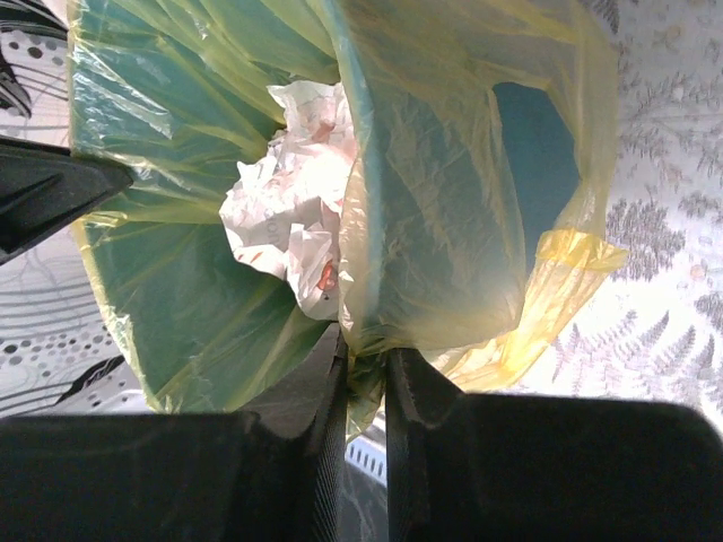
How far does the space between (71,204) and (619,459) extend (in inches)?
11.40

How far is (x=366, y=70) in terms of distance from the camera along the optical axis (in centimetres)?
11.9

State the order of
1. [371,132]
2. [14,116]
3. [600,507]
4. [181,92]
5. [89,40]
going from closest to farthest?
[600,507] < [371,132] < [89,40] < [181,92] < [14,116]

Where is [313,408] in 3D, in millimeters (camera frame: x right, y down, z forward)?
(-9, 23, 79)

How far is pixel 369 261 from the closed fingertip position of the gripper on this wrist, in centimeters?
3.5

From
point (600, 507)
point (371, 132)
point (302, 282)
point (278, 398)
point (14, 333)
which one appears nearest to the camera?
point (600, 507)

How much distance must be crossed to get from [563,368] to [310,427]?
35.8 cm

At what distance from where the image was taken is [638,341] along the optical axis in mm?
335

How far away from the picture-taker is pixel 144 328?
272 mm

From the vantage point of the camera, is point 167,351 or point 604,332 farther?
point 604,332

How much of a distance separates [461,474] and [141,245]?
293 mm

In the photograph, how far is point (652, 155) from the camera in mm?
314

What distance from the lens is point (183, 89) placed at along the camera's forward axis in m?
0.260

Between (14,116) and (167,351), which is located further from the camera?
(14,116)

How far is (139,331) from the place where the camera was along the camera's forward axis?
0.269 meters

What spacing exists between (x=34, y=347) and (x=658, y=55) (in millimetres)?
883

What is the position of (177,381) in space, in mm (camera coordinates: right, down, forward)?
(-111, 62, 262)

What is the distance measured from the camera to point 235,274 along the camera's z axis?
0.298 m

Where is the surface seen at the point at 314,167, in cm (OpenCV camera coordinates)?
(-2.4, -5.4, 21.7)

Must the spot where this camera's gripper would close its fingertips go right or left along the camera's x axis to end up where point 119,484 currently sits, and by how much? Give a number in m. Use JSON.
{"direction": "left", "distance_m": 0.017}

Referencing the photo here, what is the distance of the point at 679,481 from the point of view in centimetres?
3.1

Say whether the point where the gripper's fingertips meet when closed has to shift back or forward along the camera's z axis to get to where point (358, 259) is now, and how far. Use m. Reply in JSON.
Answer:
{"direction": "back", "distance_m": 0.026}

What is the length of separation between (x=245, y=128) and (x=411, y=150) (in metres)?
0.189

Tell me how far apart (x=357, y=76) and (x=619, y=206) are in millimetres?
290

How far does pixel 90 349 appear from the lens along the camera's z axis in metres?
0.777

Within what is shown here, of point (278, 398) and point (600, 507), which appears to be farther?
point (278, 398)

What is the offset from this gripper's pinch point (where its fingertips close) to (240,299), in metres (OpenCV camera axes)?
(-0.081, -0.003, 0.142)
